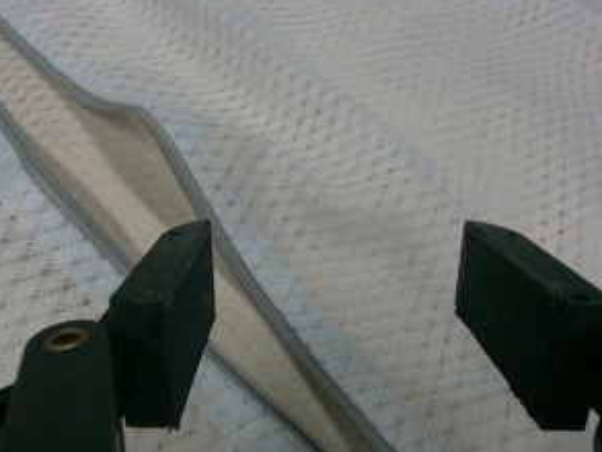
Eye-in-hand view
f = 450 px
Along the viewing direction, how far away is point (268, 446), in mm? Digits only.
118
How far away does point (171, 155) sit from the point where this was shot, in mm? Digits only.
146
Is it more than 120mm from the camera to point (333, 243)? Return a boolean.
True
